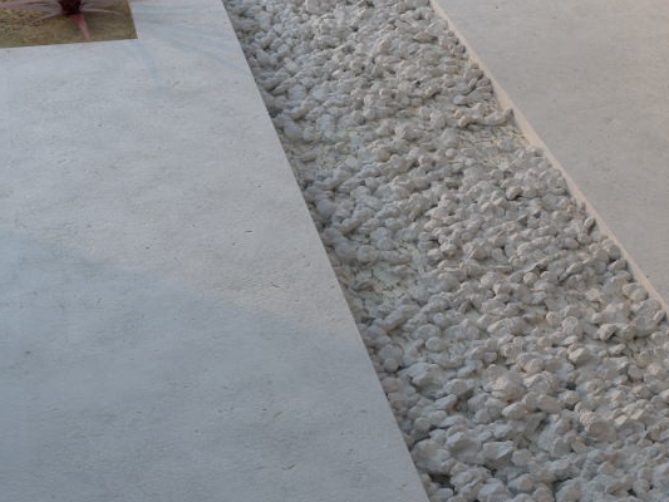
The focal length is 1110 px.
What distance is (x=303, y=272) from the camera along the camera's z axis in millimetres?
2809

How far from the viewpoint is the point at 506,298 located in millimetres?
2891

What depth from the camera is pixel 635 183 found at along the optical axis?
3.33 meters

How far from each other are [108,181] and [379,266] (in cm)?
80

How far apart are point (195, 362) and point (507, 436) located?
730mm

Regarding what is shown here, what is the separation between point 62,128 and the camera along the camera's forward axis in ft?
11.0

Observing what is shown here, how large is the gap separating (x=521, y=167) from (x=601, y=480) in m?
1.35

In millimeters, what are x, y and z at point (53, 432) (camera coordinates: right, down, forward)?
(-593, 383, 2325)

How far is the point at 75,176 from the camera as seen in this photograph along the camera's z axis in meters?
3.13

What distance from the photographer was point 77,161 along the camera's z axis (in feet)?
10.5

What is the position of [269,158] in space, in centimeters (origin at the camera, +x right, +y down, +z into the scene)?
(-19, -27, 325)

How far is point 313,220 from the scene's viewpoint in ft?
10.4

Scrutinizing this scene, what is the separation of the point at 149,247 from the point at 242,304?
337 millimetres

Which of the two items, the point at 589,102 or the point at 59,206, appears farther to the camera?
the point at 589,102

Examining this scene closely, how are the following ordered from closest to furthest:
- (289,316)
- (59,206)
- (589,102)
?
(289,316) → (59,206) → (589,102)

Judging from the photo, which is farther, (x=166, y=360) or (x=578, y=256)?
(x=578, y=256)

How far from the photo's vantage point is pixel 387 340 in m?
2.74

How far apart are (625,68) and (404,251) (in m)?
1.36

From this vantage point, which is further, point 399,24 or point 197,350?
point 399,24

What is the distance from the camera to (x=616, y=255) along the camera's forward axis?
307 centimetres

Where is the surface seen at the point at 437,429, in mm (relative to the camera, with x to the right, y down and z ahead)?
(230, 400, 2453)

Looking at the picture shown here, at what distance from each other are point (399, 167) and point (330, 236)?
1.43 feet

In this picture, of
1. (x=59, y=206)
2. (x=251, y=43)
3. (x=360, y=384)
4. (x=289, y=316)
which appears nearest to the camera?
(x=360, y=384)
